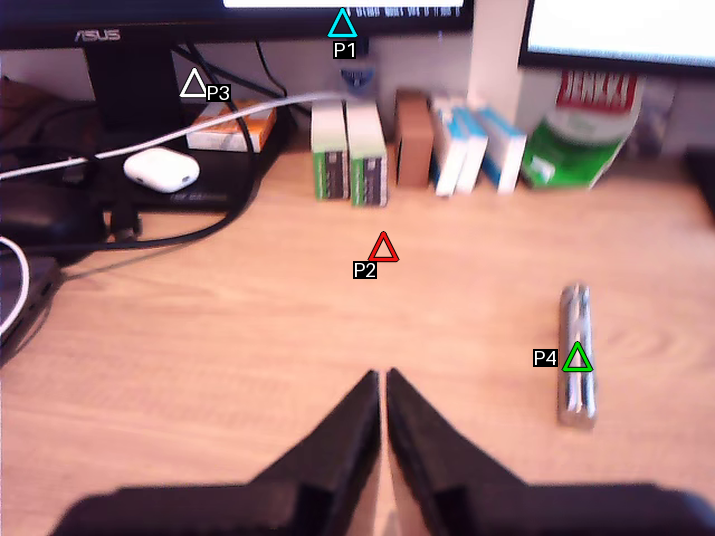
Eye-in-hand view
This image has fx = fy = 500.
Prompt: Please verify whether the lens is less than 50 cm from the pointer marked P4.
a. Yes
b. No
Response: a.

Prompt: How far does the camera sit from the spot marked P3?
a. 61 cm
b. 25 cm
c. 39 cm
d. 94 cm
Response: a.

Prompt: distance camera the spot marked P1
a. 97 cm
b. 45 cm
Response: b.

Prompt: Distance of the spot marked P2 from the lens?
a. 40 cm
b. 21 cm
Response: a.

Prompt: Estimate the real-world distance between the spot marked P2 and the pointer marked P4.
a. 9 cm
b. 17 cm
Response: b.

